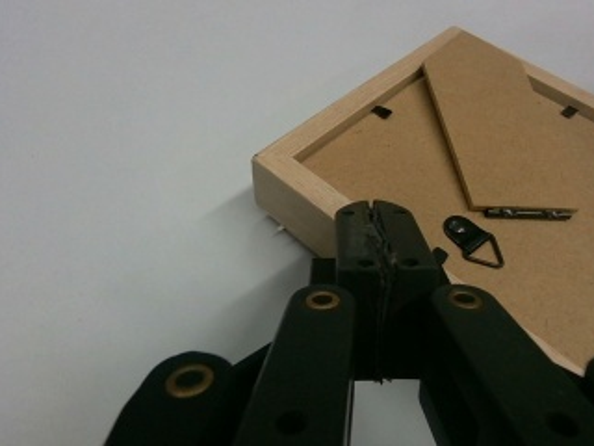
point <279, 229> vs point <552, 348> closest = Point <552, 348>
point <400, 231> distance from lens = 82 mm
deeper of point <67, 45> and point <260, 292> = Point <67, 45>
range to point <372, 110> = 144 mm
